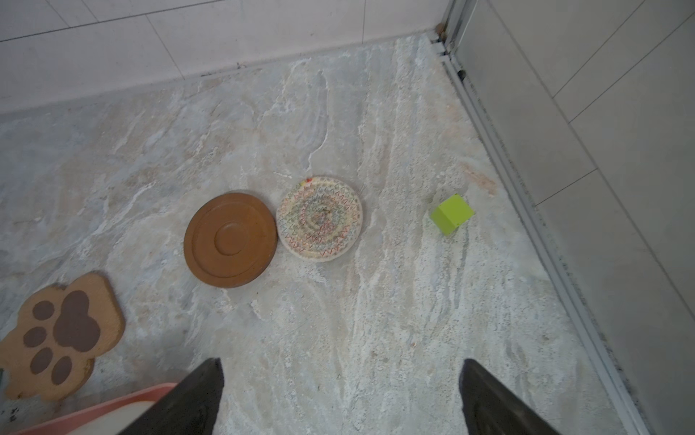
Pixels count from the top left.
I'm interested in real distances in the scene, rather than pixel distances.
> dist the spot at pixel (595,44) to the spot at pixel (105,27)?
57.6 centimeters
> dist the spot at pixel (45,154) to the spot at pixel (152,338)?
30.6 centimeters
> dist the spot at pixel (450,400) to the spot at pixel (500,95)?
39.3 centimeters
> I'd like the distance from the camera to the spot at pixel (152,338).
26.6 centimeters
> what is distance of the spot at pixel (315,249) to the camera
28.9 centimeters
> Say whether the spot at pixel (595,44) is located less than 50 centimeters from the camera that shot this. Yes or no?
yes
